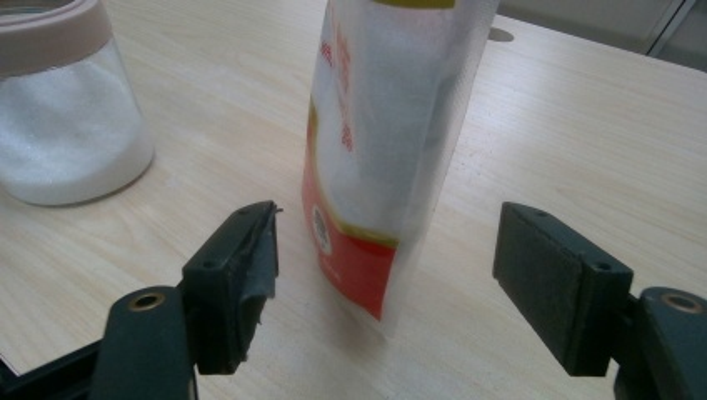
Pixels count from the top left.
The range from the camera to point (289, 272) is 7 inches.
The range from the camera to the jar at (67, 125) is 7 inches.
The range from the camera to point (406, 87) is 3 inches.
The range from the camera to point (636, 247) is 8 inches.
